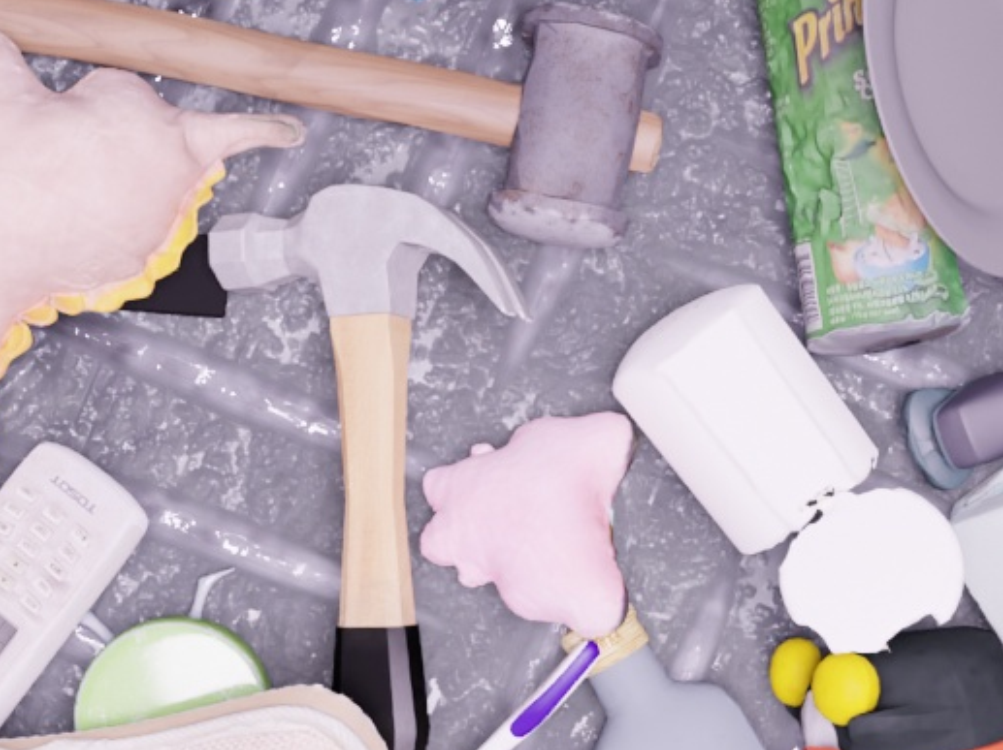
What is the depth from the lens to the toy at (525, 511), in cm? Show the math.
Edges: (585, 414), (585, 638)
Real size parallel to the image plane ≈ 9.5 cm
Apparent size = 638 - 414 = 224 px
Focal length ≈ 1780 px
Depth = focal length · real size / apparent size = 1780 · 9.5 / 224 = 75.5 cm
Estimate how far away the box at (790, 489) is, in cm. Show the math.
Edges: (680, 305), (939, 624)
Real size parallel to the image plane ≈ 17.1 cm
Apparent size = √((939 - 680)² + (624 - 305)²) = 411 px
Depth = focal length · real size / apparent size = 1780 · 17.1 / 411 = 74.1 cm
